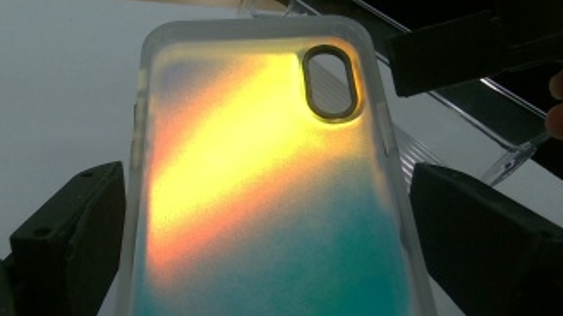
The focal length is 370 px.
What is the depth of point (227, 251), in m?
0.083
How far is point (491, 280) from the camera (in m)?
0.076
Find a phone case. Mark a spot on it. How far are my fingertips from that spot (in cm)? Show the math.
Where the fingertips would meet: pixel (261, 187), depth: about 11.2 cm
Phone case: pixel (272, 296), depth: about 7.9 cm
Ahead = object depth - fingertip depth = 7.9 - 11.2 = -3.3 cm
Right of the fingertips: about -0.1 cm
Down from the fingertips: about 2.3 cm
Total distance = sqrt(ahead^2 + right^2 + down^2) = sqrt((-3.3)^2 + (-0.1)^2 + 2.3^2) = 4.0 cm
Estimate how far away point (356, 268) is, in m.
0.080
